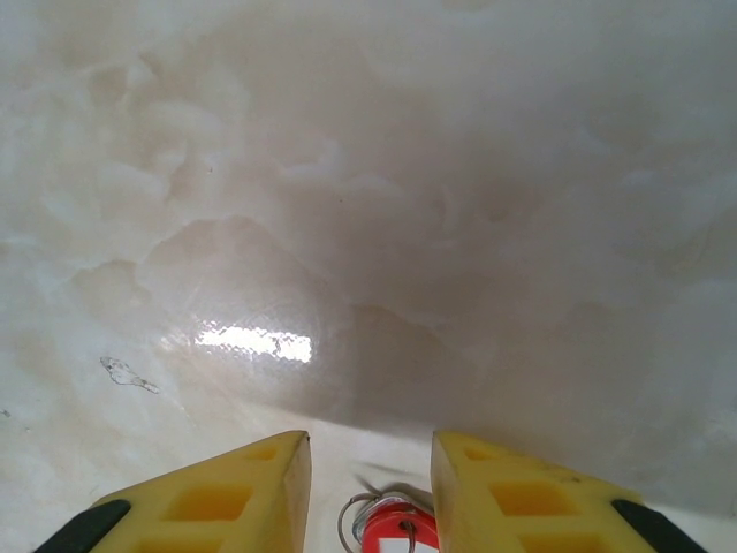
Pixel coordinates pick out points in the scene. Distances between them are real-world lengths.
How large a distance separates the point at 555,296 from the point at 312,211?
0.05 m

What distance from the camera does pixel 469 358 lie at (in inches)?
3.56

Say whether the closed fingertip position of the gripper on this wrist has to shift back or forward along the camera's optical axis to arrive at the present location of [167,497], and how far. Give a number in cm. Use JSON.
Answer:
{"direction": "back", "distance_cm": 2.8}

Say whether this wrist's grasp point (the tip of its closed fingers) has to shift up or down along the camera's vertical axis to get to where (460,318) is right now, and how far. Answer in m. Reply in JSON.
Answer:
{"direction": "up", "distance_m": 0.028}

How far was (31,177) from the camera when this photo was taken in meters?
0.10

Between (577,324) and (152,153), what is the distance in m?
0.09

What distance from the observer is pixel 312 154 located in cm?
8.5

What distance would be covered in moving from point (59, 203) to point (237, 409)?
2.47 inches

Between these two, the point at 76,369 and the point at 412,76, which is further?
the point at 76,369

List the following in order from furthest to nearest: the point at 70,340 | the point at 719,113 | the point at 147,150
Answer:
the point at 70,340 → the point at 147,150 → the point at 719,113

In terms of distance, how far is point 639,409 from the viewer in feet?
0.28

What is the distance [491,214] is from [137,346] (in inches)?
3.46

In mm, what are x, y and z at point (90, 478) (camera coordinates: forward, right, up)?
(129, -80, -57)

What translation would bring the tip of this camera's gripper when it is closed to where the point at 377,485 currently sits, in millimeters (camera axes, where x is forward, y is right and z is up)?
(12, 1, -12)

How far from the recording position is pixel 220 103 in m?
0.09

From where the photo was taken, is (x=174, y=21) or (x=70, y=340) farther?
(x=70, y=340)

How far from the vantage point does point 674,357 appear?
0.266 feet

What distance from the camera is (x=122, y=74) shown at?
0.293ft

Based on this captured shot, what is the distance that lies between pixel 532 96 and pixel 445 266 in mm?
33

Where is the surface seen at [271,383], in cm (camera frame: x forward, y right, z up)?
(10.4, -2.2, -2.3)

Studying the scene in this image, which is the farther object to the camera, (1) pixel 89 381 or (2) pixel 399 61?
(1) pixel 89 381

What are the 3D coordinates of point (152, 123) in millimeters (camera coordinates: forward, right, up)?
(91, -44, 32)

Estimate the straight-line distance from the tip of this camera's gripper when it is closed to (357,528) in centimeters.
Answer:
3.1

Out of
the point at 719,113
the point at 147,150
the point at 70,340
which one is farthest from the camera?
the point at 70,340

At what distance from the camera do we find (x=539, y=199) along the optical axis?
0.257 feet

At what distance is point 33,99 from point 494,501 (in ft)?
0.39

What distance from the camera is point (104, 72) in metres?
0.09
